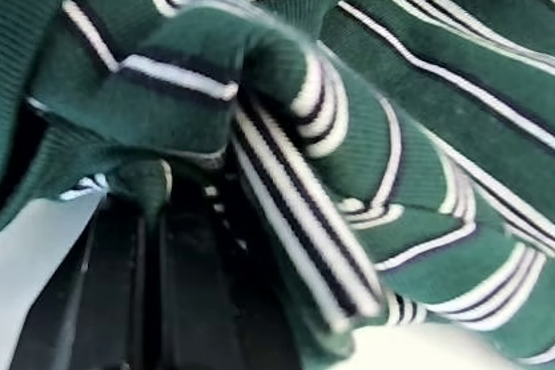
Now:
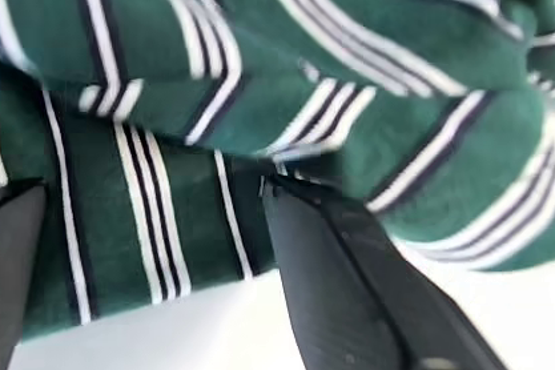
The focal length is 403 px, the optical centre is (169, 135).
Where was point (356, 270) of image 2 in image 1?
on the gripper
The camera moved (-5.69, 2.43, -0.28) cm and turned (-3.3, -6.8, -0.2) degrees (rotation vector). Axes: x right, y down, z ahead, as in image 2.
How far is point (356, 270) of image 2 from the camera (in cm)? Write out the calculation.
In image 1: it moves with the camera, so can't triangulate
Depth by eye ≈ 6.0 cm
